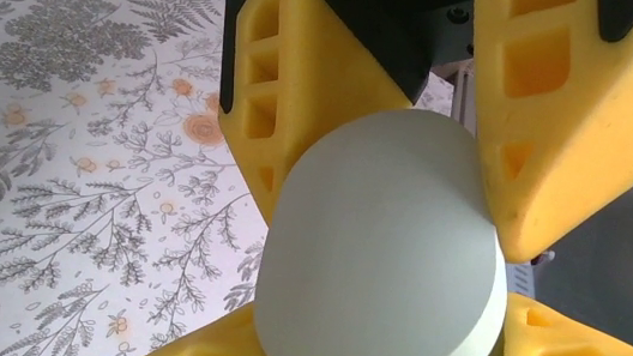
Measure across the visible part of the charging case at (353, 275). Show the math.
True size ≈ 4.0 cm
Endpoints: (259, 275), (505, 275)
Size in the image = 505 - 259 = 246 px
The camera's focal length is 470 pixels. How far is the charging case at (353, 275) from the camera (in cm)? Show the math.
Depth = focal length * true size / size in the image = 470 * 4.0 / 246 = 7.6 cm
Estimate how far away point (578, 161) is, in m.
0.069
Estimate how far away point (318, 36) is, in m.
0.115
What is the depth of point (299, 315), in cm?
7.0
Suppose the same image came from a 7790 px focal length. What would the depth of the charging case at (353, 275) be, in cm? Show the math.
Depth = focal length * true size / size in the image = 7790 * 4.0 / 246 = 126.7 cm
